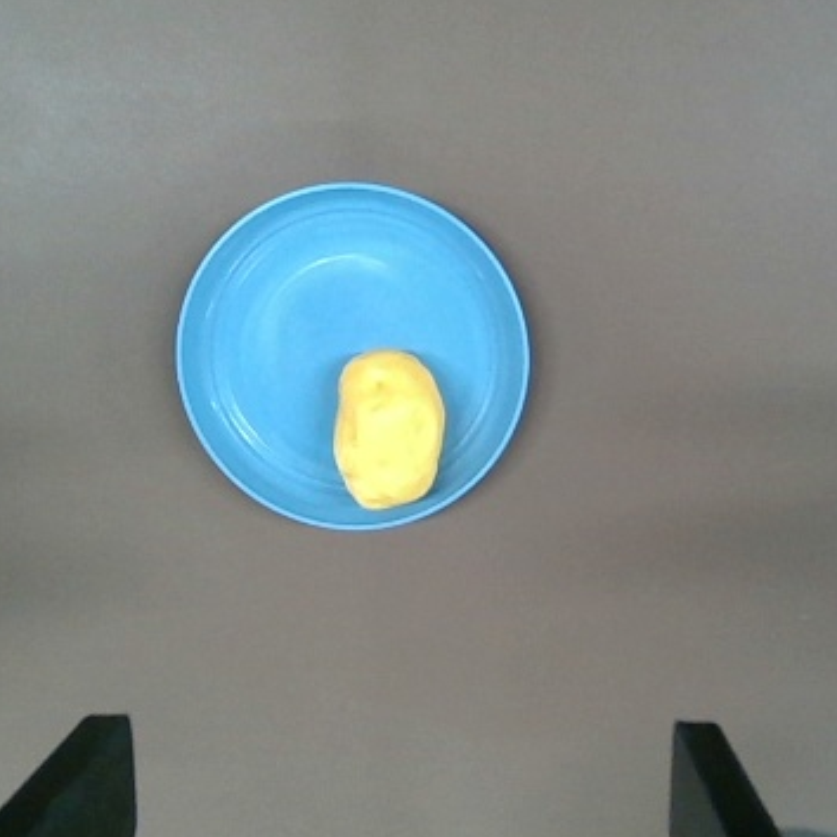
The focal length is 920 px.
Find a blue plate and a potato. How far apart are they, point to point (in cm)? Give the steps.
Blue plate: at (332, 273), depth ≈ 52.4 cm
Potato: at (388, 424), depth ≈ 49.8 cm
Offset in the image plane ≈ 9.3 cm
Depth offset = 52.4 - 49.8 = 2.6 cm
Distance = √(offset in the image plane² + depth offset²) = √(9.3² + 2.6²) = 9.7 cm
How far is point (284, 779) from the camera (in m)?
0.595
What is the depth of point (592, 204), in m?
0.525
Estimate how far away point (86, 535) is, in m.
0.561
